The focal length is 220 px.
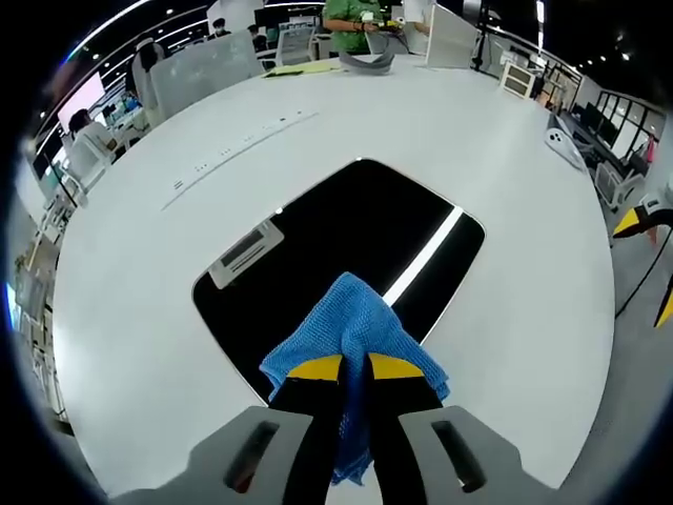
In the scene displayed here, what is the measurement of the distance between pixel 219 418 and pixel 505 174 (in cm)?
42.8

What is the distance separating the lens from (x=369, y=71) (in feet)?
1.600

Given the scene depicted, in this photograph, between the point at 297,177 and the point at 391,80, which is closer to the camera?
the point at 297,177

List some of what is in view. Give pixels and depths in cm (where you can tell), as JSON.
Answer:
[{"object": "white table", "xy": [505, 179], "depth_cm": 24.3}, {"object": "mirror", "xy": [347, 237]}]

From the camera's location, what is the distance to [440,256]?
0.568 ft

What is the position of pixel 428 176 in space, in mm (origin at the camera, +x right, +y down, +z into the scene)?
(92, -93, 234)

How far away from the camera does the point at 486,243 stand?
18.6 centimetres

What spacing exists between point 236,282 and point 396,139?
26.8 centimetres

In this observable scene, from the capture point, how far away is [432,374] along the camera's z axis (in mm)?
105

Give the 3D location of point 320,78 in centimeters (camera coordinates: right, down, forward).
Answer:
(-8.1, -51.1, 48.1)

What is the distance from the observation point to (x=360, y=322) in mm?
120

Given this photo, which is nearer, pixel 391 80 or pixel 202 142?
pixel 202 142

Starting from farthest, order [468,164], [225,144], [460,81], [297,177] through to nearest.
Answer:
[460,81] → [225,144] → [468,164] → [297,177]

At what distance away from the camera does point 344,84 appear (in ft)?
1.421

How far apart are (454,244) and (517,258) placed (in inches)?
3.13

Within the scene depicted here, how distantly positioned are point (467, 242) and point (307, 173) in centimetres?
18.1

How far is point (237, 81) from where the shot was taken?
2.059 feet

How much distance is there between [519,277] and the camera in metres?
0.167
